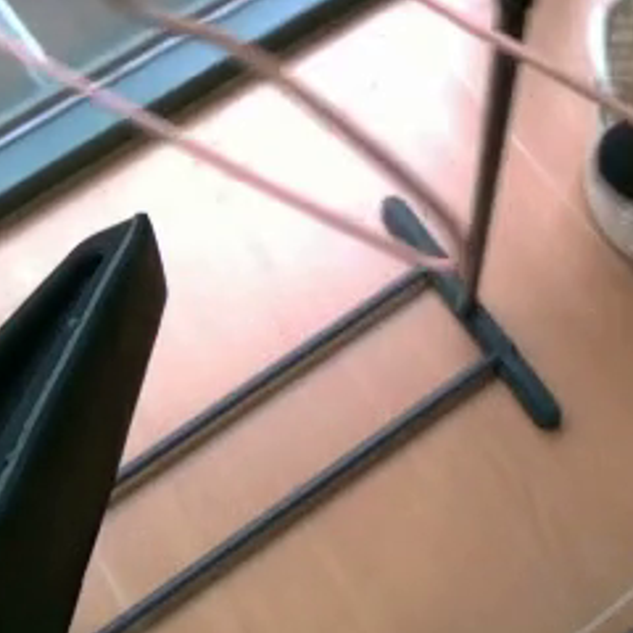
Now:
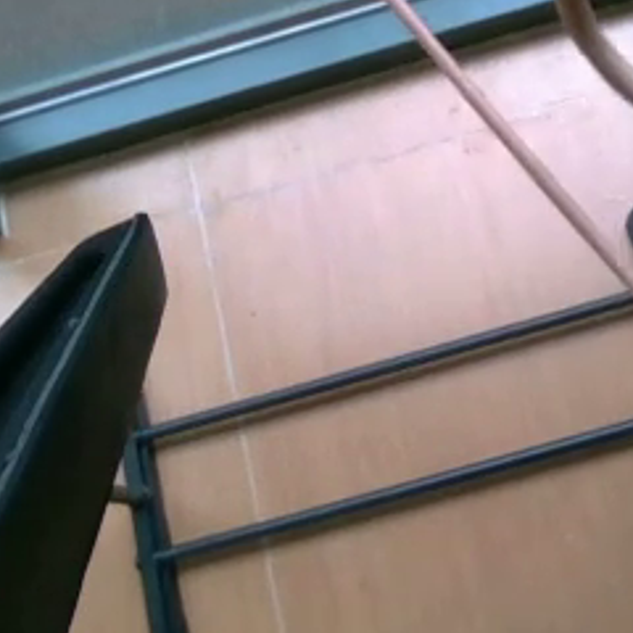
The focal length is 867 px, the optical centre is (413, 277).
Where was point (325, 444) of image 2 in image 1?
[169, 512]
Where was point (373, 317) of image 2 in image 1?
[177, 378]
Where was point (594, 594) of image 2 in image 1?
[458, 553]
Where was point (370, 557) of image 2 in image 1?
[246, 601]
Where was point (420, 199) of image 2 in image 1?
[187, 255]
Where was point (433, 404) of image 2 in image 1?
[260, 438]
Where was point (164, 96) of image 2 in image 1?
out of view
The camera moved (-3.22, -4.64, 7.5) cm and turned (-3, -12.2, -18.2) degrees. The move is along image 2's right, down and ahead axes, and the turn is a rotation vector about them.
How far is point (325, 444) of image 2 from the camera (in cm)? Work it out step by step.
In image 1: (169, 512)
Lens distortion: small
Corrected for the turn = (169, 512) rotated by (3, 12.2, 18.2) degrees = (308, 401)
Shift in y = 401 - 444 = -43 px
Pixels from centre = 401 - 277 = 124 px
Depth = (focal length * move down - pixels from centre * move ahead) / shift = (867 * (-4.64) - 124 * 7.5) / (-43) = (-4022.88 - 930) / (-43) = -4952.88 / (-43) = 115.2 cm
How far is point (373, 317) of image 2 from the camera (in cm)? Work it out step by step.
In image 1: (177, 378)
Lens distortion: small
Corrected for the turn = (177, 378) rotated by (3, 12.2, 18.2) degrees = (353, 283)
Shift in y = 283 - 317 = -34 px
Pixels from centre = 283 - 277 = 6 px
Depth = (focal length * move down - pixels from centre * move ahead) / shift = (867 * (-4.64) - 6 * 7.5) / (-34) = (-4022.88 - 45) / (-34) = -4067.88 / (-34) = 119.6 cm
